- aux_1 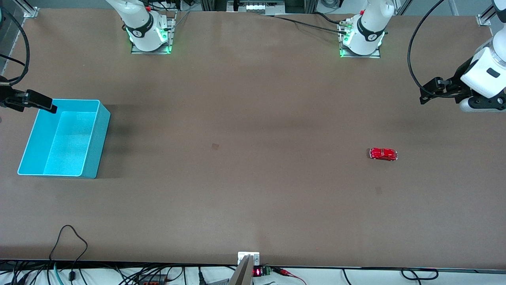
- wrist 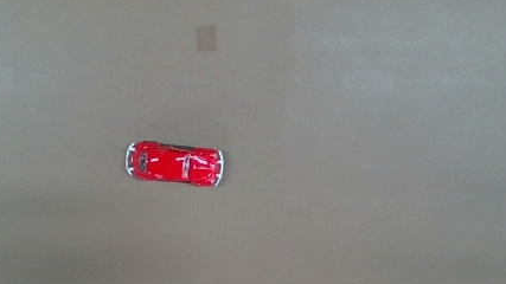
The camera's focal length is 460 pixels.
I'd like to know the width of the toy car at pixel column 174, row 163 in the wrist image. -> about 4.4 centimetres
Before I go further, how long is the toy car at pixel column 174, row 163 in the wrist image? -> about 11.9 centimetres
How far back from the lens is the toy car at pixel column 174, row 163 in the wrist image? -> about 54.2 centimetres
